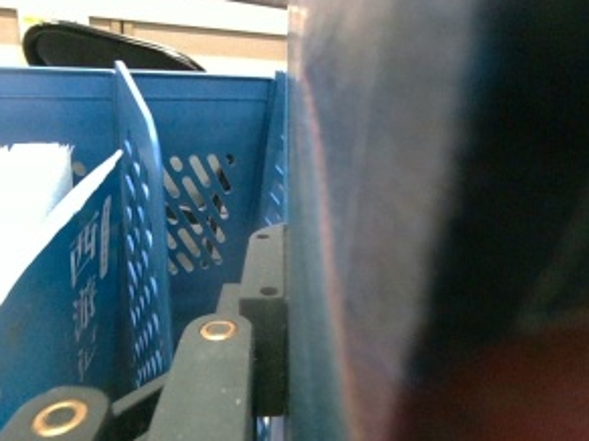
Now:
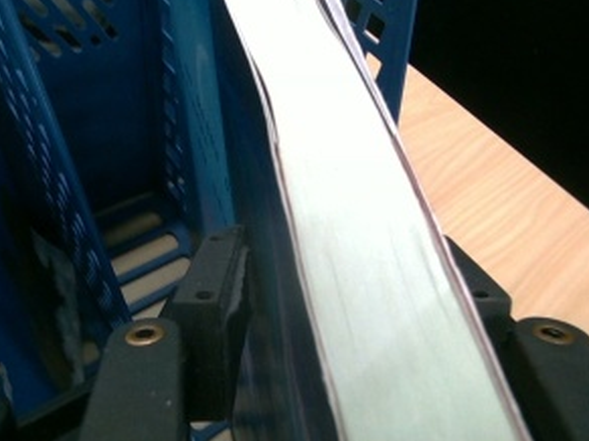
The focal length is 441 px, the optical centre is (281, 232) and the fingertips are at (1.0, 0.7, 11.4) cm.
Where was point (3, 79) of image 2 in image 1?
[133, 293]
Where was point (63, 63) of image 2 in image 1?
[177, 278]
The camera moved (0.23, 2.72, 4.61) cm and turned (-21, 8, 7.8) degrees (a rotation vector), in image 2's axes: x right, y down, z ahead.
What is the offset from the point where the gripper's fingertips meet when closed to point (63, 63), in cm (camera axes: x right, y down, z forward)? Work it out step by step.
Same point in image 1: (177, 278)
Lens distortion: small
Without the rotation = (177, 278) rotated by (21, -8, -7.8) degrees = (102, 132)
Shift in y = 132 − 63 = 69 px
Pixels from centre = 132 − 232 = -100 px
Depth = (focal length × move down − pixels from centre × move ahead) / shift = (441 × 2.72 − (-100) × 4.61) / 69 = (1199.52 − (-461)) / 69 = 1660.52 / 69 = 24.1 cm
Right of the camera ≈ -12.1 cm
Down from the camera ≈ -9.4 cm
Offset = (right, down, depth) − fingertips = (-12.1, -9.4, 24.1) − (1.0, 0.7, 11.4) = (-13.1, -10.1, 12.7) cm
Between the fingers? no
